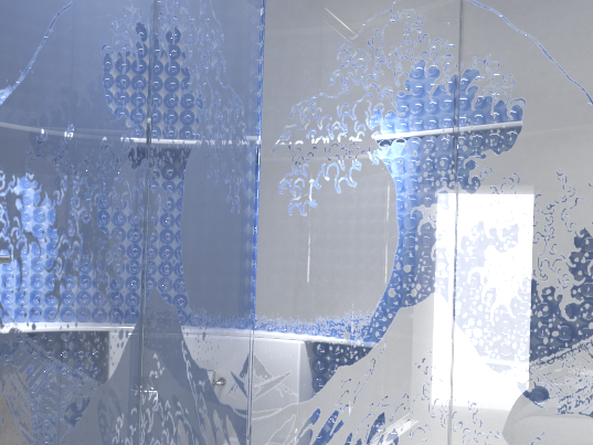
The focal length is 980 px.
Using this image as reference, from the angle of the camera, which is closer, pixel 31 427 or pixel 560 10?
pixel 31 427

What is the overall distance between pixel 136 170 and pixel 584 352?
75.8 inches

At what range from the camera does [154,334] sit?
351 centimetres

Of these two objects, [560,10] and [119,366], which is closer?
[119,366]

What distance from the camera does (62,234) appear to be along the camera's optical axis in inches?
116

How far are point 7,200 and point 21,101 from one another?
0.29 m

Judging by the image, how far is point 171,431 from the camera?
12.1 ft

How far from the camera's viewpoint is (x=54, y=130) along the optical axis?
9.51 feet

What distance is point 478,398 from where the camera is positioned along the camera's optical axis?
410 centimetres

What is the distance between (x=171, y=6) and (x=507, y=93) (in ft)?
4.75

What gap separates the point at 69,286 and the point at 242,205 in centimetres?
144

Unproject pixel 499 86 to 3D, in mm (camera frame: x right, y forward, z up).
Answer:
(832, 4134, 559)

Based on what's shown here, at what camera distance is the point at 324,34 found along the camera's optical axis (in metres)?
4.35

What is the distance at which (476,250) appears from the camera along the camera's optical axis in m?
4.13

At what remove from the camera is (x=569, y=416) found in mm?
3996

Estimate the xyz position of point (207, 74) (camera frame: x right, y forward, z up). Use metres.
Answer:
(-0.36, 3.93, 0.59)

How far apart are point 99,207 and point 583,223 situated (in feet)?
6.46

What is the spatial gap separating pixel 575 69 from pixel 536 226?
65 cm

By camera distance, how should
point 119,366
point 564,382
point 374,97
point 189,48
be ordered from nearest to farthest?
point 119,366
point 189,48
point 564,382
point 374,97

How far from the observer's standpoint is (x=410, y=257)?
4193 millimetres

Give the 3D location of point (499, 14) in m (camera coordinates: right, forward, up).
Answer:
(0.83, 4.15, 0.86)

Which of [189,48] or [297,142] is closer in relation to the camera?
[189,48]

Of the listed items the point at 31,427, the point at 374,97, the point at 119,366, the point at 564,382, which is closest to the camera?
the point at 31,427
